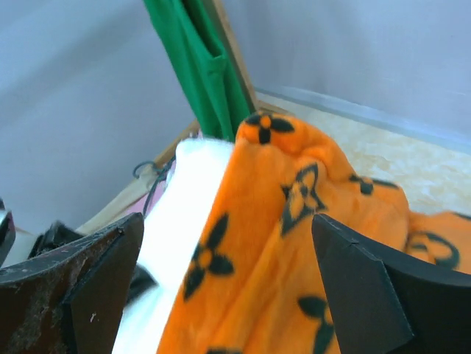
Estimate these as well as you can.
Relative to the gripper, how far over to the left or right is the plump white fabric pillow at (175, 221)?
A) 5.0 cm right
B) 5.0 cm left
B
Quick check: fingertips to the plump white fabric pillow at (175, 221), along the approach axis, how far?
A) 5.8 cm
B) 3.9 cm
A
